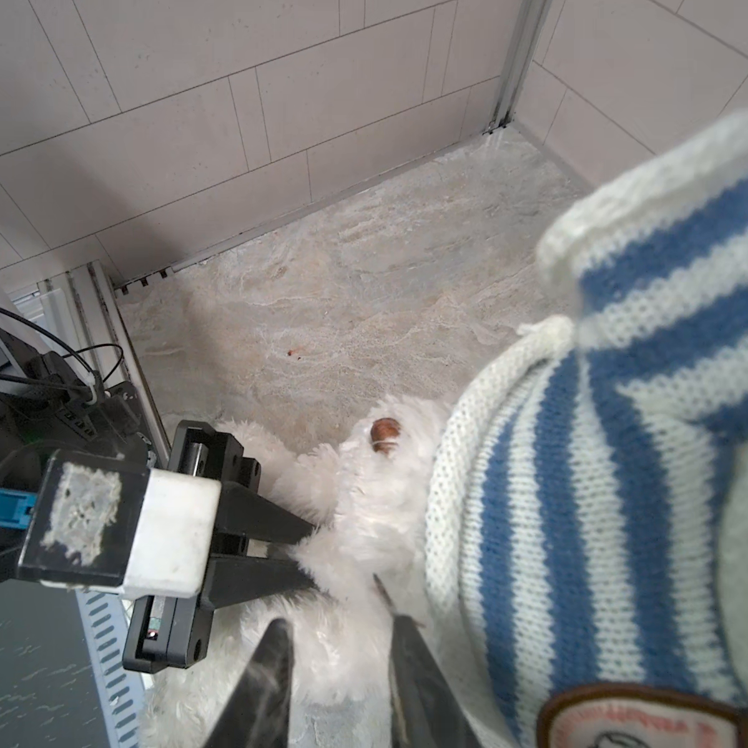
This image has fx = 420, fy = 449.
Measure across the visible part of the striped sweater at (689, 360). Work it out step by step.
True size: about 9.1 cm
Opposite edges: (689, 142), (689, 693)
Size in the image = 693 - 142 = 551 px
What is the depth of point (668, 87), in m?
0.54
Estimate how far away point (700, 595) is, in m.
0.08
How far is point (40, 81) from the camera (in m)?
0.44
